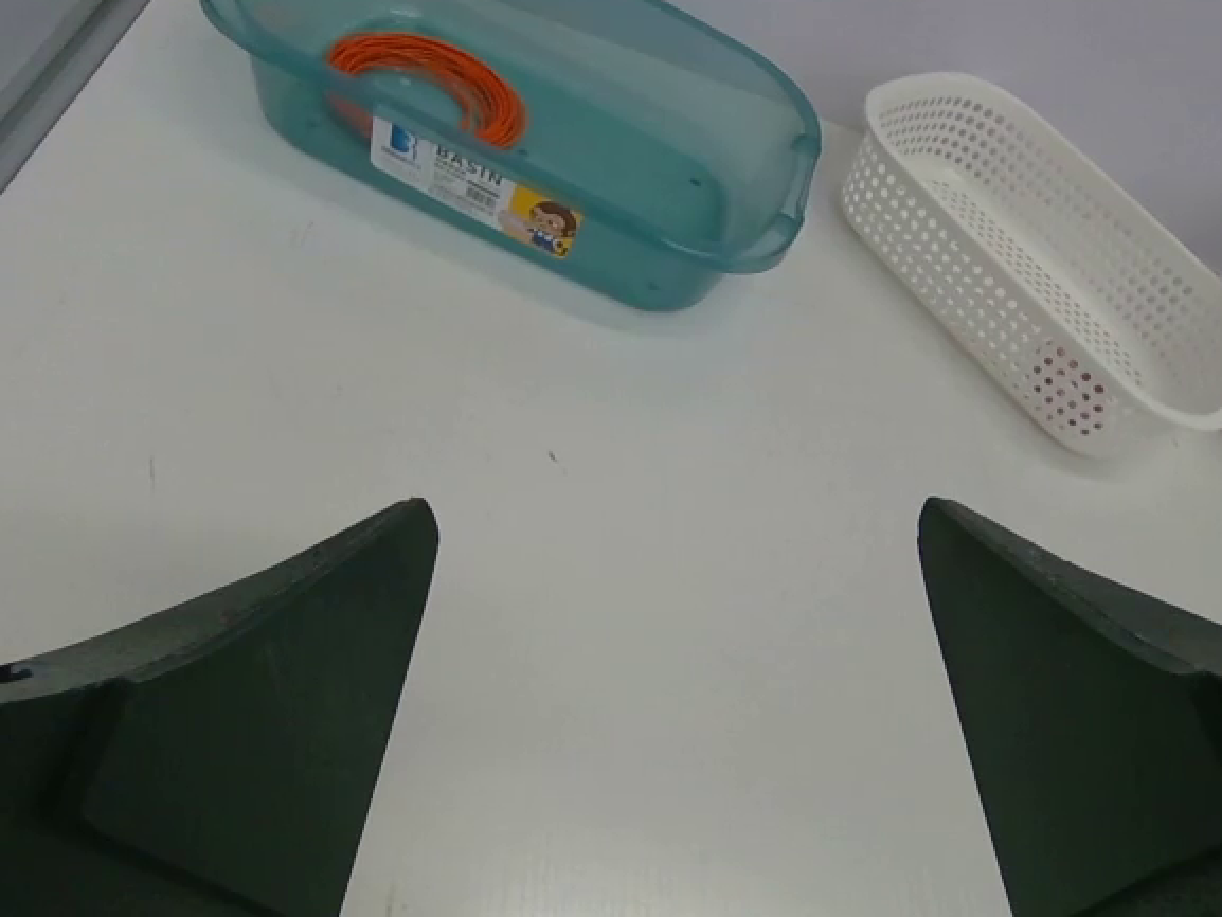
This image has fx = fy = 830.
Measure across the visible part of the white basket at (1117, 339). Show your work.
Actual size ≈ 33.6 cm
Edge pixels: (871, 94), (1206, 429)
Apparent size = √((1206 − 871)² + (429 − 94)²) = 474 px
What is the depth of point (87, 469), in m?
0.362
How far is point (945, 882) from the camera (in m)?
0.392
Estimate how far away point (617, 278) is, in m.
0.502
